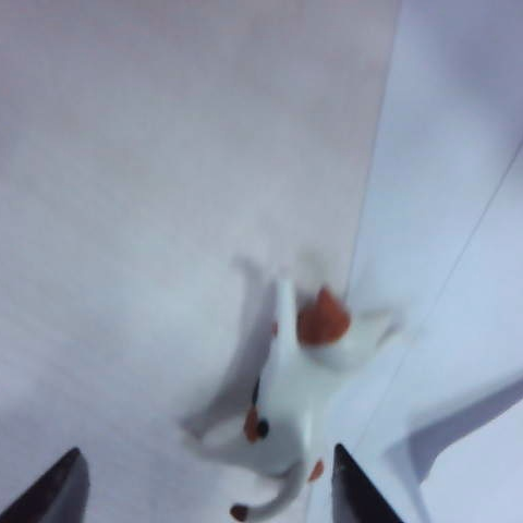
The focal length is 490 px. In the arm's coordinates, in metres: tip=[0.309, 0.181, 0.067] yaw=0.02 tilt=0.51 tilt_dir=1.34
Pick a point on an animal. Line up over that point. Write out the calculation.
Animal: pixel (293, 421)
Spot straight below the gripper: (209, 396)
Error right in the image ≈ 0.019 m
Error up in the image ≈ -0.001 m
Image right, in the arm's axes = (cos(yaw), sin(yaw)) = (cos(0.02), sin(0.02)) = (1.000, 0.020)
Image up, in the arm's axes = (-sin(yaw), cos(yaw)) = (-0.020, 1.000)
Move = error right × image right + error up × image up = 0.019 × (1.000, 0.020) + (-0.001) × (-0.020, 1.000) = (0.019, -0.001) m
Target = tip + move = (0.309, 0.181) + (0.019, -0.001) = (0.328, 0.180) m
Distance to move = √(0.019² + (-0.001)²) = 0.019 m
Lined up already (within 0.02 m)? 0.019 < 0.02, so yes
